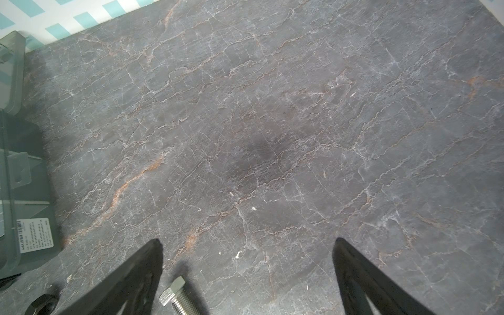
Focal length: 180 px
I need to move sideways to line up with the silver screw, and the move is 6.9 cm to the left.
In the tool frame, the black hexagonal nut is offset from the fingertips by 21.6 cm to the left, 13.8 cm down and 4.1 cm forward.
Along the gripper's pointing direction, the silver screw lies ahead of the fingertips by 3.1 cm.
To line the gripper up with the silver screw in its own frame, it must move 10.4 cm down.
